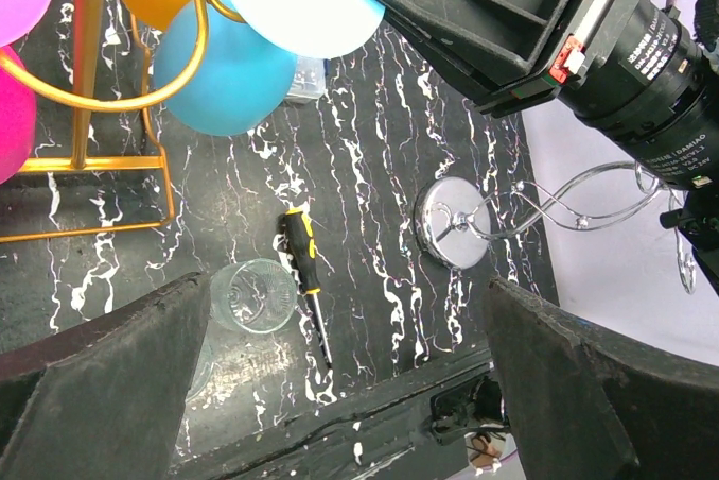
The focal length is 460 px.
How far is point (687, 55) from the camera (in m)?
0.208
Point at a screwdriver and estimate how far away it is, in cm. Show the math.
Pixel: (298, 229)
Edge pixels: (292, 208), (331, 365)
Span in the image = √((331 - 292)² + (365 - 208)²) = 162 px
Physical span ≈ 20.0 cm
Depth = focal length · physical span / span in the image = 460 · 20.0 / 162 = 56.8 cm
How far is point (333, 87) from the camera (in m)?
0.625
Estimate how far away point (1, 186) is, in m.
0.409
